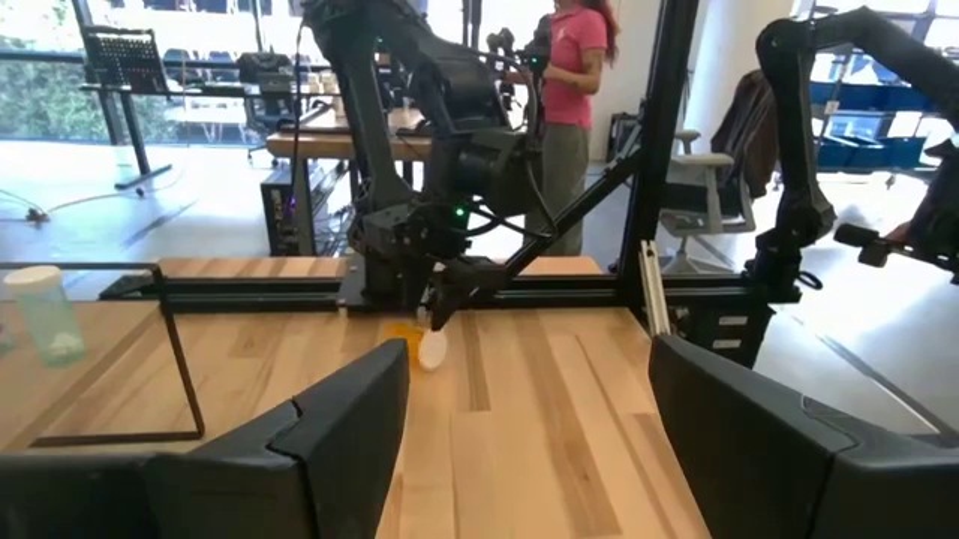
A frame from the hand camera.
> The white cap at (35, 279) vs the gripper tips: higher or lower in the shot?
Higher
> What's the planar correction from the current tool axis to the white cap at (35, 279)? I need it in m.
Left by 0.28 m / down by 0.05 m
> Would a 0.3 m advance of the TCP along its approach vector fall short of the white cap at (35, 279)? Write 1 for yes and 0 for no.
0
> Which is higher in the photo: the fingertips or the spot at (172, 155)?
The spot at (172, 155)
